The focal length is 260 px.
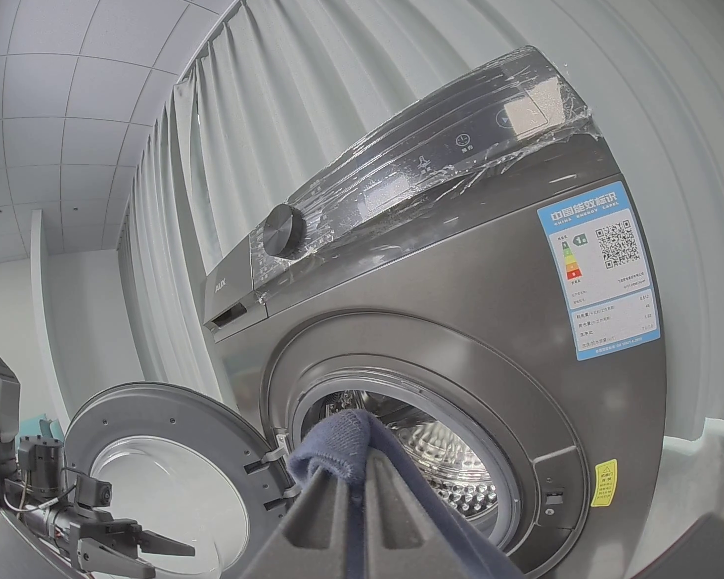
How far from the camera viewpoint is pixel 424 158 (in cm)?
18.8

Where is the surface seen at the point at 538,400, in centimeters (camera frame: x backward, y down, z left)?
(-16.7, 8.4, -14.0)

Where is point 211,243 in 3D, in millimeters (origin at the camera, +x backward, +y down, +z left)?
(-1243, -263, 800)

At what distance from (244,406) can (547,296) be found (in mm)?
478

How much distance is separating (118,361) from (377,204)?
13.672ft

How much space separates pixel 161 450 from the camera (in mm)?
285

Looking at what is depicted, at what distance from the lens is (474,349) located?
0.635 feet

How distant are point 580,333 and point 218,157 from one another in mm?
1650

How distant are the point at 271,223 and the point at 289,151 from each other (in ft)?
2.837

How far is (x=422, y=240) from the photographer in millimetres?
202

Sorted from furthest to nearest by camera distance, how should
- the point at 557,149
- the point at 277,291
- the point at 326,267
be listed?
the point at 277,291
the point at 326,267
the point at 557,149

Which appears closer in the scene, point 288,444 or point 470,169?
point 470,169

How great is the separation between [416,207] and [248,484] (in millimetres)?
451

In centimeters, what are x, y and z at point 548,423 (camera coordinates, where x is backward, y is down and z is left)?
(-16.3, 10.4, -15.2)

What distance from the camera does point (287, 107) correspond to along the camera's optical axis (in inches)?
38.68

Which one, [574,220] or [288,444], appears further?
[288,444]

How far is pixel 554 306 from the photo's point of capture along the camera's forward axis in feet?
0.509

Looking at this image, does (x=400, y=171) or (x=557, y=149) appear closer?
(x=557, y=149)

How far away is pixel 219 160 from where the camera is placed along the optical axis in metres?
1.241

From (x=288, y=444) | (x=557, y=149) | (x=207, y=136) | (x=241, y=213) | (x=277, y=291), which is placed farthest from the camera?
(x=207, y=136)

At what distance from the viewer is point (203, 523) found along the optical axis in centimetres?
27.6

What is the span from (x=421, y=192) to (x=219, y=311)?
354mm

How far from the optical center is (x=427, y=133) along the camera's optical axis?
0.188m
